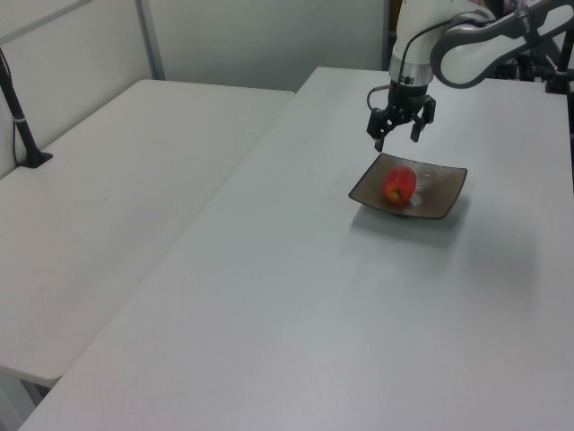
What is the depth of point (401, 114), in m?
1.12
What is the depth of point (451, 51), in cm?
89.8
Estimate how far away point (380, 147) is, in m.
1.17
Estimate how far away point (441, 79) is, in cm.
94.5
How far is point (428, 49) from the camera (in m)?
1.00
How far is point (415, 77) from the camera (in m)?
1.04
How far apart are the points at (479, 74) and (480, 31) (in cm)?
6.9
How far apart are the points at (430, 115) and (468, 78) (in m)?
0.26
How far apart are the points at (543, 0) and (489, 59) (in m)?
0.11
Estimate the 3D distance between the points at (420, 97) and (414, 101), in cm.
1.3
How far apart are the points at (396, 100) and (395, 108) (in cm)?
2.4
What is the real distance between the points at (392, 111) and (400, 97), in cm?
4.1
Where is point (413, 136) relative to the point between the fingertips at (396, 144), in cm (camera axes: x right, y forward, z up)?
3.9, 0.7, 1.9
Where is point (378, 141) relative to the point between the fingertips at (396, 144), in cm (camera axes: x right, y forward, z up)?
-4.8, -4.1, 0.0
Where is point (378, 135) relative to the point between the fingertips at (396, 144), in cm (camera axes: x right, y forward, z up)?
-4.8, -5.3, 1.2
